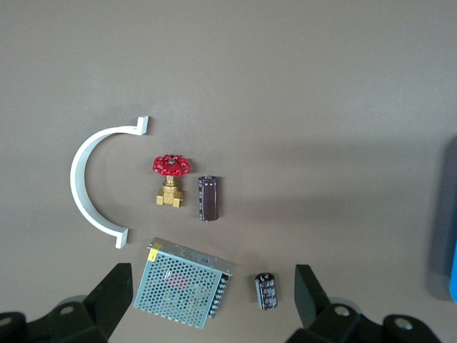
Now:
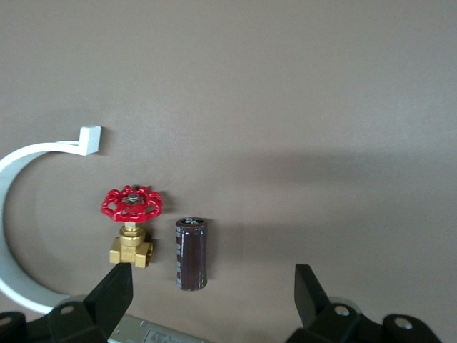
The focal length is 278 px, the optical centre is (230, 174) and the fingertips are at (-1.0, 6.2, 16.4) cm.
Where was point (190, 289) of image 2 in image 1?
[207, 220]
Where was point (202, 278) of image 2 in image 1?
[216, 213]
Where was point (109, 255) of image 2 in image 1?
[156, 199]
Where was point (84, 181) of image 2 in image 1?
[137, 152]
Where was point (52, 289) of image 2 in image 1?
[117, 224]
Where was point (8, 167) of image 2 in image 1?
[90, 143]
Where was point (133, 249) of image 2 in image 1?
[171, 194]
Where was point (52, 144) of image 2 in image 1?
[117, 128]
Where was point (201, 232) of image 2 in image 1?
[214, 184]
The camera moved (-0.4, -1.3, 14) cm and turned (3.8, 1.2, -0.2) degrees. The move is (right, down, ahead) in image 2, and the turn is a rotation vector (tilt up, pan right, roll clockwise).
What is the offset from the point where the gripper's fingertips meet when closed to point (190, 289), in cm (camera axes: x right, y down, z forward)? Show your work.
Match in image 1: (207, 220)
Lens distortion: small
With the camera's turn undone = (207, 220) rotated by (-3.8, -1.2, 0.2) degrees = (201, 239)
Shift in y = 239 − 289 = -50 px
Pixels from centre = 239 − 174 = 65 px
Depth = (focal length × move down − pixels from centre × move ahead) / shift = (278 × (-1.3) − 65 × 14) / (-50) = (-361.4 − 910) / (-50) = -1271.4 / (-50) = 25.4 cm
Right of the camera = (x − centre x) × depth / focal length = (190 − 230) × 25.4 / 278 = -3.7 cm
Down from the camera = (y − centre y) × depth / focal length = (289 − 174) × 25.4 / 278 = 10.5 cm
From the fingertips = (right, down, depth) − fingertips = (-3.7, 10.5, 25.4) − (-1.0, 6.2, 16.4) = (-2.7, 4.3, 9.0) cm
Between the fingers? no
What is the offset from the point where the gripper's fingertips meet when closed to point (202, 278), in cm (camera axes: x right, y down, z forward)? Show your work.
Match in image 1: (216, 213)
Lens distortion: small
With the camera's turn undone = (216, 213) rotated by (-3.8, -1.2, 0.2) degrees = (210, 232)
Shift in y = 232 − 278 = -46 px
Pixels from centre = 232 − 174 = 58 px
Depth = (focal length × move down − pixels from centre × move ahead) / shift = (278 × (-1.3) − 58 × 14) / (-46) = (-361.4 − 812) / (-46) = -1173.4 / (-46) = 25.5 cm
Right of the camera = (x − centre x) × depth / focal length = (202 − 230) × 25.5 / 278 = -2.6 cm
Down from the camera = (y − centre y) × depth / focal length = (278 − 174) × 25.5 / 278 = 9.5 cm
From the fingertips = (right, down, depth) − fingertips = (-2.6, 9.5, 25.5) − (-1.0, 6.2, 16.4) = (-1.6, 3.3, 9.1) cm
Between the fingers? no
